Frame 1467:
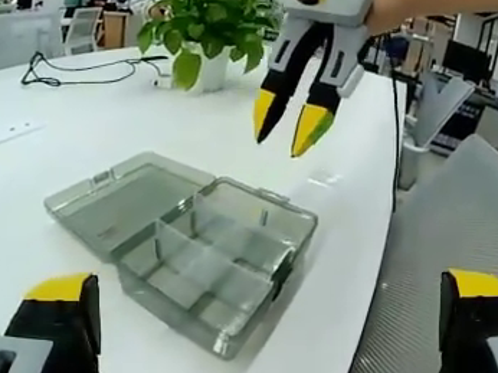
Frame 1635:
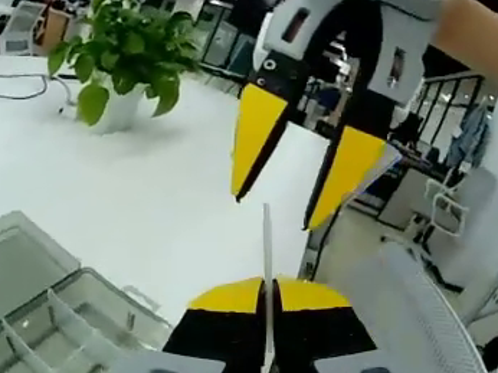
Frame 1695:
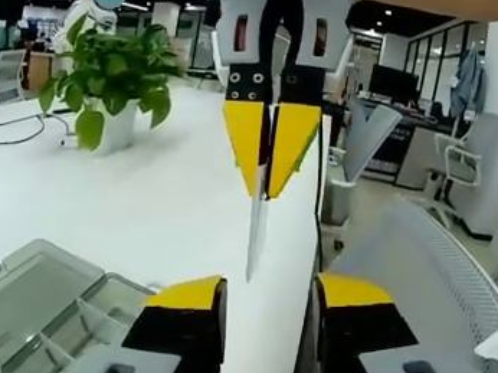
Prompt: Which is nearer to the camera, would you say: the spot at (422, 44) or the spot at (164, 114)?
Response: The spot at (164, 114) is the nearer one.

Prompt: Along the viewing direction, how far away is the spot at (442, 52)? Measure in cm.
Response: It's roughly 404.4 cm from the lens.

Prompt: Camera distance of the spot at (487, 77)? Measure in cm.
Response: About 190.9 cm.

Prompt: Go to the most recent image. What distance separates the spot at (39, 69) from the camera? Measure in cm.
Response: It's 359.5 cm away.

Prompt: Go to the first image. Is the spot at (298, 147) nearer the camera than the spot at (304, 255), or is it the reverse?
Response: It looks like the spot at (298, 147) is nearer.

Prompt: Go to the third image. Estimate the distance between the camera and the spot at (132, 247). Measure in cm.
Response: The depth is 38.1 cm.

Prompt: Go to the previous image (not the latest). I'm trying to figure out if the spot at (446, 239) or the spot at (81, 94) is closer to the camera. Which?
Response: The spot at (81, 94) is in front.

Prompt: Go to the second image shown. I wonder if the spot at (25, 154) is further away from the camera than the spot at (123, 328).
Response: yes

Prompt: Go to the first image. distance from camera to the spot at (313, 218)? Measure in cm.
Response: It's 28.6 cm away.

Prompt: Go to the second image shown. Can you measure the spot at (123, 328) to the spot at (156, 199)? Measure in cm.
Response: 26.4 cm

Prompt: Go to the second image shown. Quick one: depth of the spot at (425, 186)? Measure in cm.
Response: Maybe 260.4 cm.

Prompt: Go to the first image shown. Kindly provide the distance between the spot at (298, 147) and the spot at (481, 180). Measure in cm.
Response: roughly 20.7 cm

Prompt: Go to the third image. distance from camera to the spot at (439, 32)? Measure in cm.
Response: I'd estimate 406.6 cm.

